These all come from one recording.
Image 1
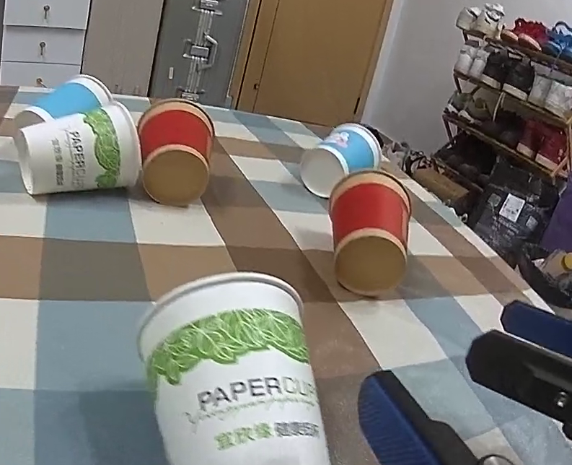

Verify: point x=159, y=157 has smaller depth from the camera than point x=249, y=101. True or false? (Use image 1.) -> true
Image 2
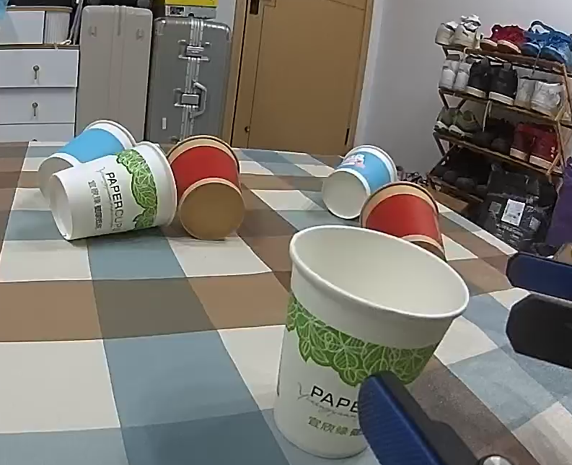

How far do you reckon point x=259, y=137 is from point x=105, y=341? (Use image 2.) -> About 2.51m.
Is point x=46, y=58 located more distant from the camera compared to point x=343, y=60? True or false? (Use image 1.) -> false
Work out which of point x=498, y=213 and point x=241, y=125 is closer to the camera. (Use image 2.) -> That would be point x=498, y=213.
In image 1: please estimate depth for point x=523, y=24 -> About 1.66m from the camera.
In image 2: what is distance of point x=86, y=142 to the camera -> Its depth is about 0.38m.
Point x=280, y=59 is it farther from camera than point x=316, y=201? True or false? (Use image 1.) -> true
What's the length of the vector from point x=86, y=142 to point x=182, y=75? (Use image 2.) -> I get 1.53m.
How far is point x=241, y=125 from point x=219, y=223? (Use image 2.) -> Around 2.30m.
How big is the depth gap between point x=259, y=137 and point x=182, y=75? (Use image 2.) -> Looks like 0.87m.
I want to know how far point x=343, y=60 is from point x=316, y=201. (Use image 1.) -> Estimated: 2.48m.
